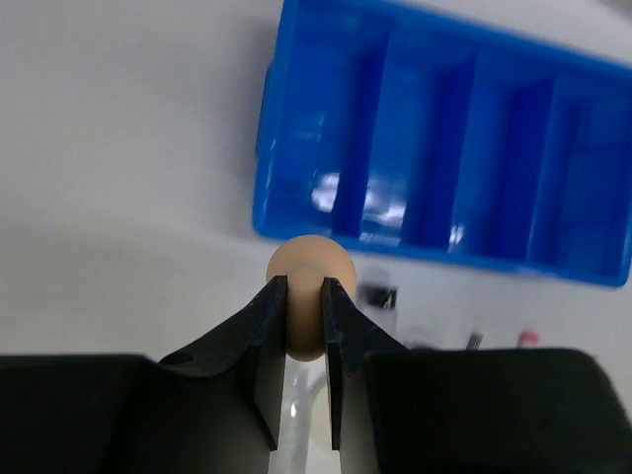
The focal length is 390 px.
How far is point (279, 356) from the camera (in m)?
0.112
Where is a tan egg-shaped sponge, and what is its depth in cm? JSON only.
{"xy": [308, 259], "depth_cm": 15.5}
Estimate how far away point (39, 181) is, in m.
0.336
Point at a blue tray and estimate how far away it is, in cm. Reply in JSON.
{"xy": [425, 135], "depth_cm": 38.9}
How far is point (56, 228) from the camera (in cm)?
34.1
